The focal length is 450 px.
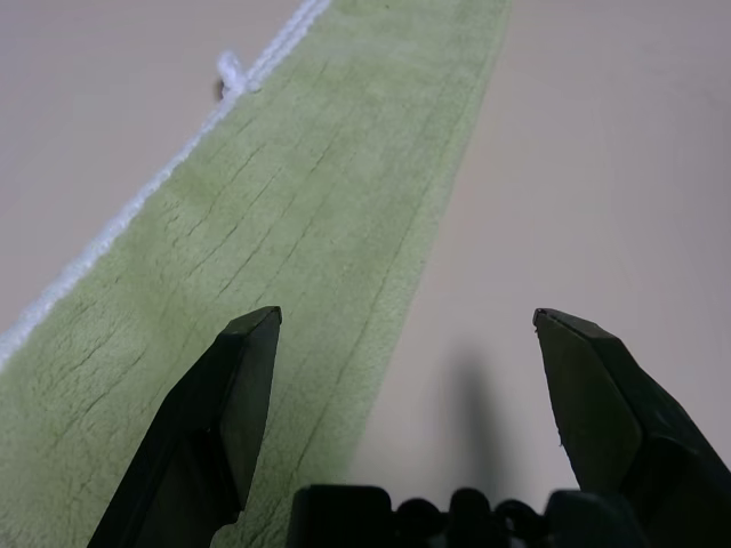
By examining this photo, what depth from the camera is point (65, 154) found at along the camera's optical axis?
7.58 inches

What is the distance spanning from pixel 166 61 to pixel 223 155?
8.2 centimetres

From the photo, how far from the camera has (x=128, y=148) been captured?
0.634ft

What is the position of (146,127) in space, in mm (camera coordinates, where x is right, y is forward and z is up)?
(-99, 201, 69)

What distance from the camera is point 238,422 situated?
0.275 feet

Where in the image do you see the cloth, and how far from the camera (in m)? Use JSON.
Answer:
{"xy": [286, 228], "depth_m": 0.176}

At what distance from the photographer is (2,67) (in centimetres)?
22.2

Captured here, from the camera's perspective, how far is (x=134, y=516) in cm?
5.9

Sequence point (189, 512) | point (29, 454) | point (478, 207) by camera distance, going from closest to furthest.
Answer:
point (189, 512) < point (29, 454) < point (478, 207)

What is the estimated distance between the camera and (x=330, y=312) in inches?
6.38

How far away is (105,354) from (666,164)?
25.8 centimetres

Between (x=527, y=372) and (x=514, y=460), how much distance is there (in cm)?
3.1

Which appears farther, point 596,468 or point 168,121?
point 168,121

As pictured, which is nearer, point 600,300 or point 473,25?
point 600,300

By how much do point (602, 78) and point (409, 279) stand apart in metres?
0.18

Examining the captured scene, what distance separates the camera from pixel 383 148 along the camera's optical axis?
203mm

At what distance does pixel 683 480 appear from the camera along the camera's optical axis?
0.07 metres

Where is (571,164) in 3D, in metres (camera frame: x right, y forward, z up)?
(0.099, 0.216, 0.056)
